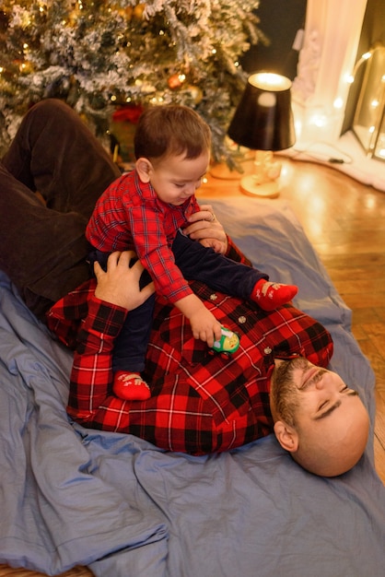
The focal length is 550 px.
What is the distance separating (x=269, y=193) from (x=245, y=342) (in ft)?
4.75

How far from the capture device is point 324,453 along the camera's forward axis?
4.41 feet

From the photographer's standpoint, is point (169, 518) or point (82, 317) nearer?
point (169, 518)

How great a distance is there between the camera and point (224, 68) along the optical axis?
2.63 m

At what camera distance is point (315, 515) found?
1.36 meters

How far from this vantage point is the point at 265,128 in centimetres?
249

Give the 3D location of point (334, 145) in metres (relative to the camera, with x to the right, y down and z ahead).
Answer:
(0.82, -0.82, 3.15)

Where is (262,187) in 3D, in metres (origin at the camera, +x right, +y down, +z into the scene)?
(0.36, -0.52, 2.85)

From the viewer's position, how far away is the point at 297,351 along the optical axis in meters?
1.57

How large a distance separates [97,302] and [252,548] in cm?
72

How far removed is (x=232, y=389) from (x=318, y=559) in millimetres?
447

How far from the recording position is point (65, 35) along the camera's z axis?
212cm

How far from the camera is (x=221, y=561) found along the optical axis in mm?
1265

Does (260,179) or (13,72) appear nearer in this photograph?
(13,72)

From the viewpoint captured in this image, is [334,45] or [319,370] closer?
[319,370]

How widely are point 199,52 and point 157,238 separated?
1240 mm

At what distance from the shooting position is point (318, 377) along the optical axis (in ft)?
4.58

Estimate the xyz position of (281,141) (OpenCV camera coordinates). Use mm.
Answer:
(411, -679, 2537)

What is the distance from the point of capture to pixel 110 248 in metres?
1.58

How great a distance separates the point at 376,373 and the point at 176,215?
3.10ft

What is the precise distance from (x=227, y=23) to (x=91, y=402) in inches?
71.1

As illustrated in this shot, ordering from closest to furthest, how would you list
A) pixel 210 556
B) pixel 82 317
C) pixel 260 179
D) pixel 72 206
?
pixel 210 556 < pixel 82 317 < pixel 72 206 < pixel 260 179

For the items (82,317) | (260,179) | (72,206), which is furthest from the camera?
(260,179)
